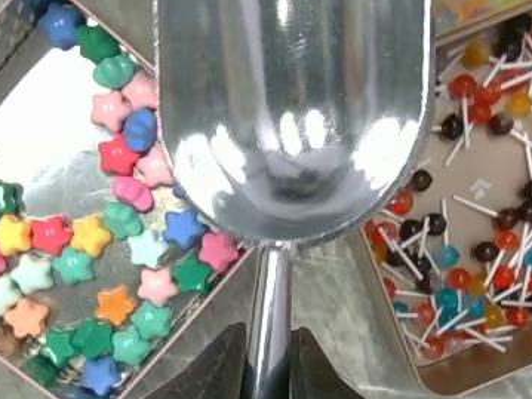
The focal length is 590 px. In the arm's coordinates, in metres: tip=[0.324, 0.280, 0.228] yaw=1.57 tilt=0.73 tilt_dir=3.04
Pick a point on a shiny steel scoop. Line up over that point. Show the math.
Shiny steel scoop: pixel (291, 64)
Where the gripper would land: (266, 341)
Offset right in the image ~ 0.004 m
Offset up in the image ~ 0.065 m
Image right, in the arm's axes = (cos(yaw), sin(yaw)) = (cos(1.57), sin(1.57)) = (0.001, 1.000)
Image up, in the arm's axes = (-sin(yaw), cos(yaw)) = (-1.000, 0.001)
Move = offset right * image right + offset up * image up = 0.004 * (0.001, 1.000) + 0.065 * (-1.000, 0.001) = (-0.065, 0.004) m
Target = tip + move = (0.324, 0.280) + (-0.065, 0.004) = (0.259, 0.284) m
Distance to move = sqrt((-0.065)**2 + 0.004**2) = 0.065 m
Lined up before the move (within 0.02 m)? 0.065 >= 0.02, so no
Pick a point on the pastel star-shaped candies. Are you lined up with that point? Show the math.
Pastel star-shaped candies: pixel (25, 233)
Where the gripper would land: (266, 341)
Offset right in the image ~ -0.129 m
Offset up in the image ~ 0.012 m
Image right, in the arm's axes = (cos(yaw), sin(yaw)) = (cos(1.57), sin(1.57)) = (0.001, 1.000)
Image up, in the arm's axes = (-sin(yaw), cos(yaw)) = (-1.000, 0.001)
Move = offset right * image right + offset up * image up = -0.129 * (0.001, 1.000) + 0.012 * (-1.000, 0.001) = (-0.012, -0.129) m
Target = tip + move = (0.324, 0.280) + (-0.012, -0.129) = (0.312, 0.151) m
Distance to move = sqrt((-0.012)**2 + (-0.129)**2) = 0.130 m
Lined up (within 0.02 m)? 0.130 >= 0.02, so no
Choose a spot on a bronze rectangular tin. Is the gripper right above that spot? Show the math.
Bronze rectangular tin: pixel (40, 116)
Where the gripper would land: (266, 341)
Offset right in the image ~ -0.121 m
Offset up in the image ~ 0.079 m
Image right, in the arm's axes = (cos(yaw), sin(yaw)) = (cos(1.57), sin(1.57)) = (0.001, 1.000)
Image up, in the arm's axes = (-sin(yaw), cos(yaw)) = (-1.000, 0.001)
Move = offset right * image right + offset up * image up = -0.121 * (0.001, 1.000) + 0.079 * (-1.000, 0.001) = (-0.079, -0.121) m
Target = tip + move = (0.324, 0.280) + (-0.079, -0.121) = (0.245, 0.159) m
Distance to move = sqrt((-0.079)**2 + (-0.121)**2) = 0.145 m
Lined up (within 0.02 m)? 0.145 >= 0.02, so no
